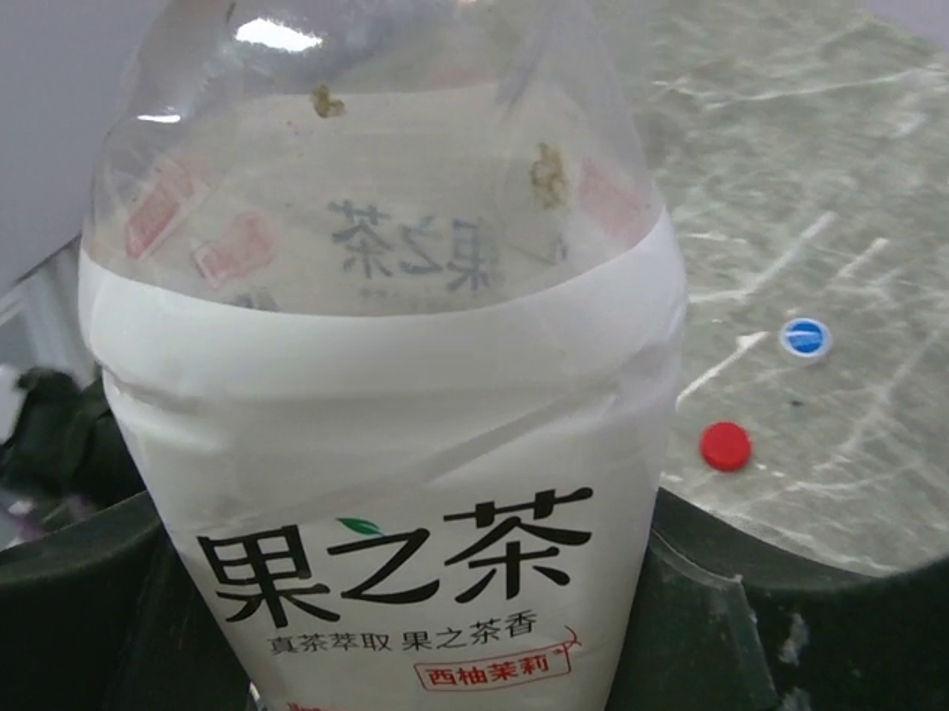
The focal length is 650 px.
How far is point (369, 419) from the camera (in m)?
0.07
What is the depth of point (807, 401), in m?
0.44
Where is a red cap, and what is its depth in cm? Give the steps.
Position in the image: (726, 443)
Endpoints: (702, 441), (750, 453)
Apparent span = √((750 - 702)² + (453 - 441)²) = 49 px
Actual span ≈ 3.1 cm
Depth = focal length × actual span / apparent span = 650 × 3.1 / 49 = 41.1 cm
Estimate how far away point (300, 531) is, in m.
0.07
